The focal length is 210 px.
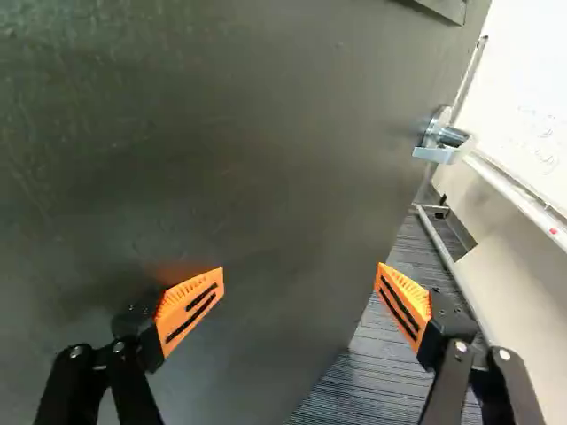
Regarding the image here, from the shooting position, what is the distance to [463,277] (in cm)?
127.5

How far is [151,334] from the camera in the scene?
0.369 feet

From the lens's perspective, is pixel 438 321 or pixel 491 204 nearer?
pixel 438 321

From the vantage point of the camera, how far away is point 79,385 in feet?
0.272

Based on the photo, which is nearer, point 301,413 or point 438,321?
point 438,321

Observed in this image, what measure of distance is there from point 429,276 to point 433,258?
0.643 ft

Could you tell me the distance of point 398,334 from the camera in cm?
107.3

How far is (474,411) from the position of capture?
827 millimetres

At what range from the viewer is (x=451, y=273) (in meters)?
1.372

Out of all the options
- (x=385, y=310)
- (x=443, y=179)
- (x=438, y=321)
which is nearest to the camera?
(x=438, y=321)

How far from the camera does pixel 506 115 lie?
986 mm

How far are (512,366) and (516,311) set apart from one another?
4.297 feet

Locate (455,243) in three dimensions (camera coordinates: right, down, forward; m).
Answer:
(1.264, 0.162, 1.608)

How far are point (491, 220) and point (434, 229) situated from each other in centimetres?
32.4

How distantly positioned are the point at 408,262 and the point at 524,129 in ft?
2.972

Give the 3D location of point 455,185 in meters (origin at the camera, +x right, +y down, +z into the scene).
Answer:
(1.399, -0.310, 1.779)

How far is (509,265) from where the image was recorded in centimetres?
102.3
